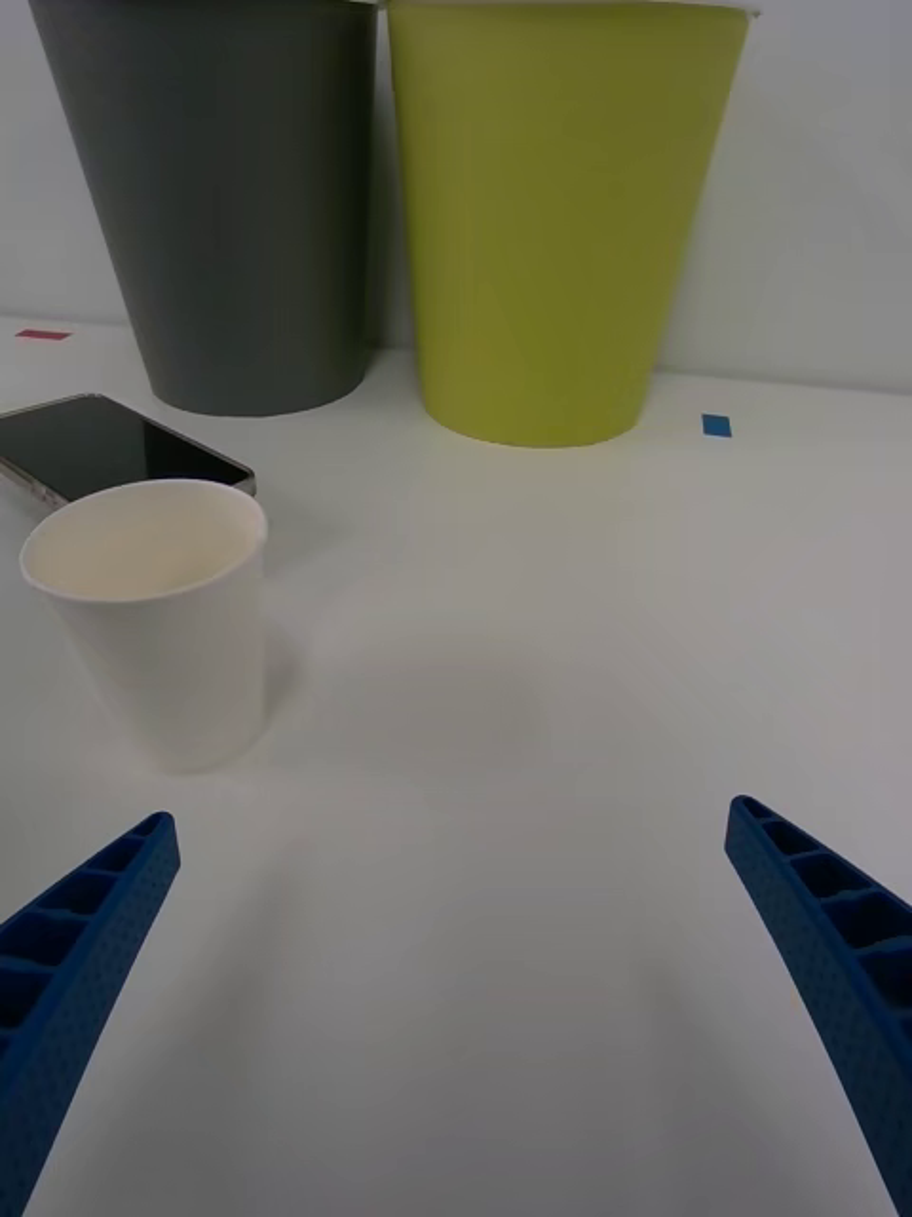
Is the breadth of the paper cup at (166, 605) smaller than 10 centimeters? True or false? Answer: True
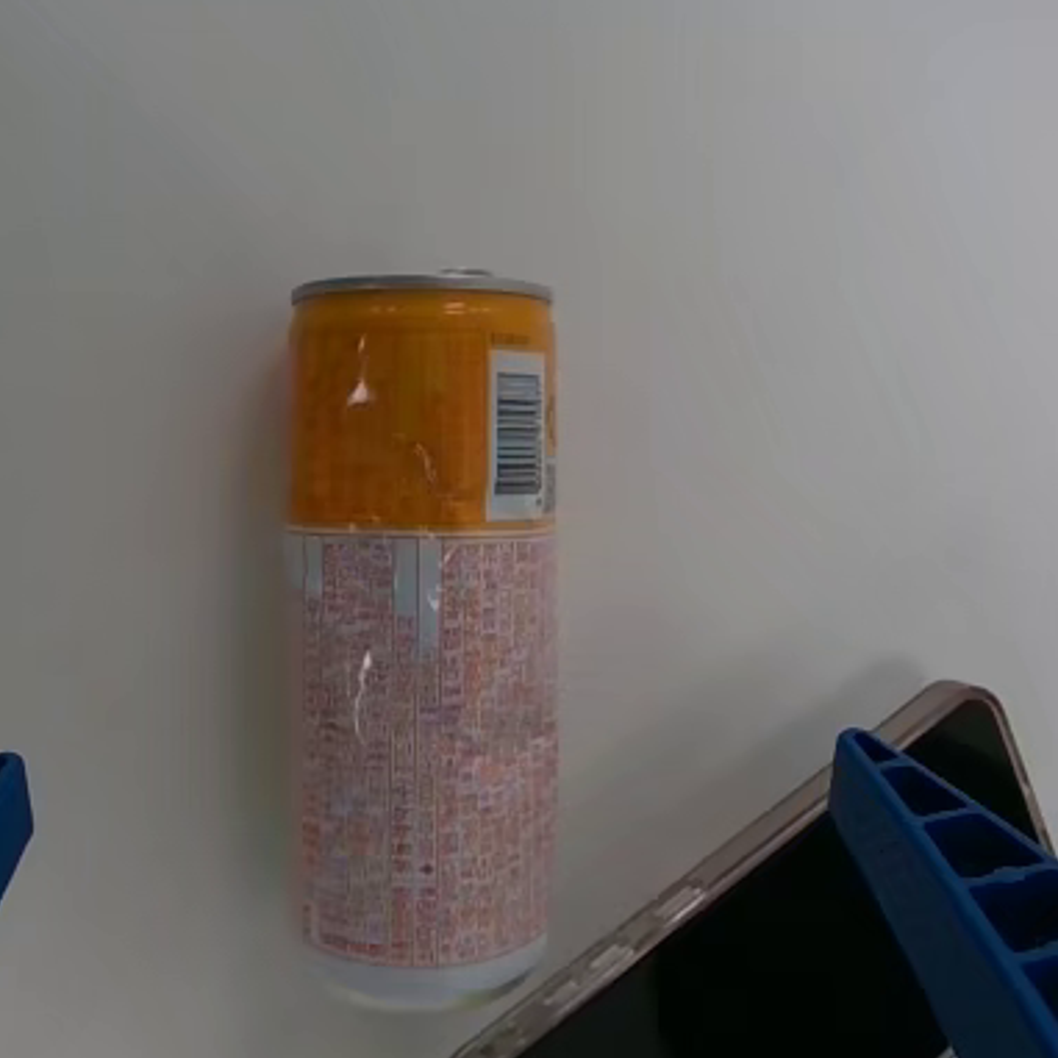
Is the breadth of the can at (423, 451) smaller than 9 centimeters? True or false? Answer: True
